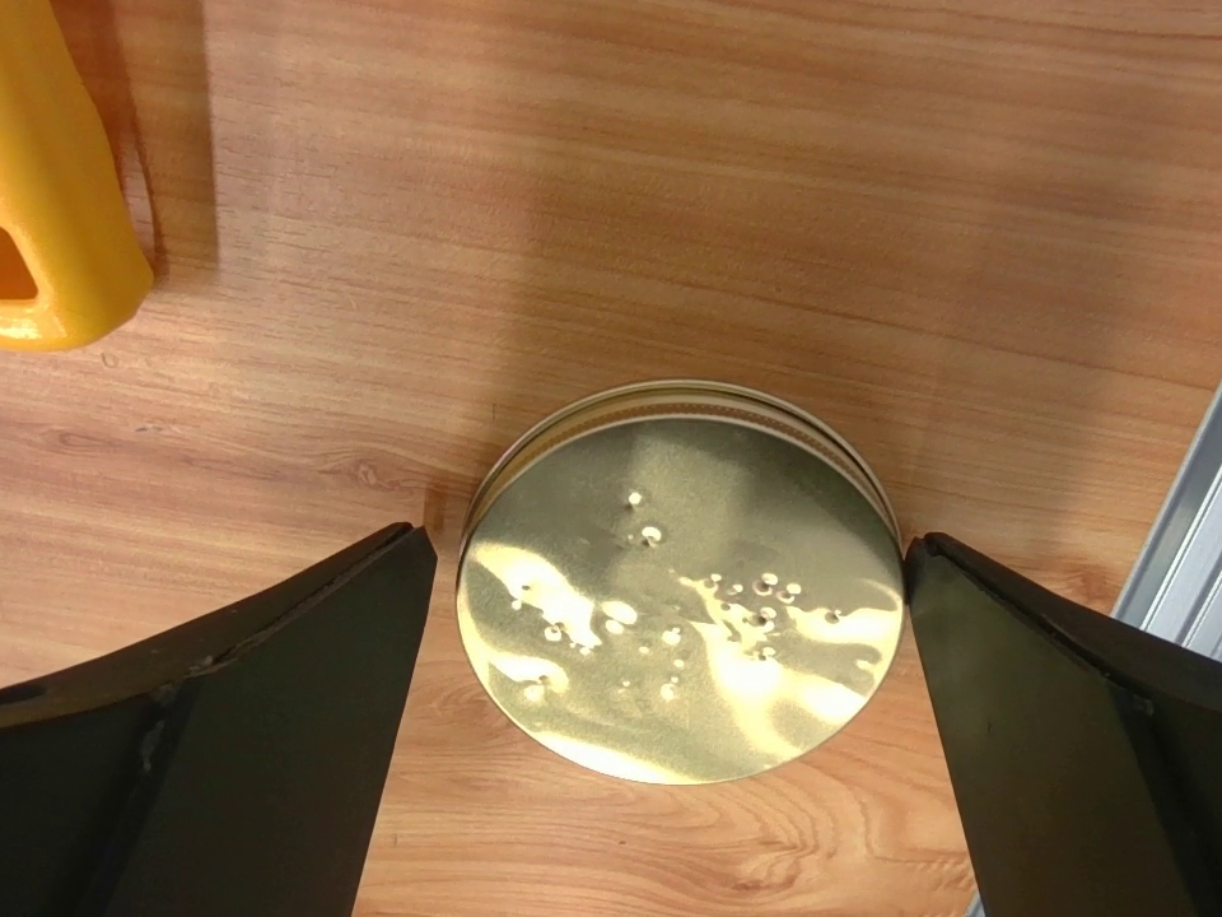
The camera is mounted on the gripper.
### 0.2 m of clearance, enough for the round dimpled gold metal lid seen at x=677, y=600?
yes

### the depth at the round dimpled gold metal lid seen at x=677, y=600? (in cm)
14.4 cm

